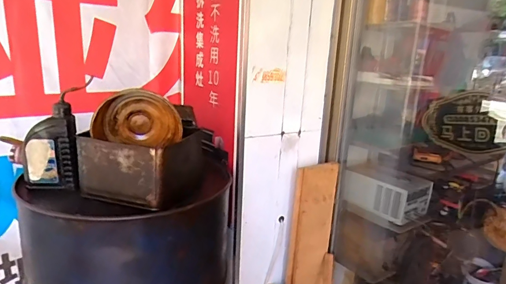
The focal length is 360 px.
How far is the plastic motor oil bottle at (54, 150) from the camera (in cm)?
90.7
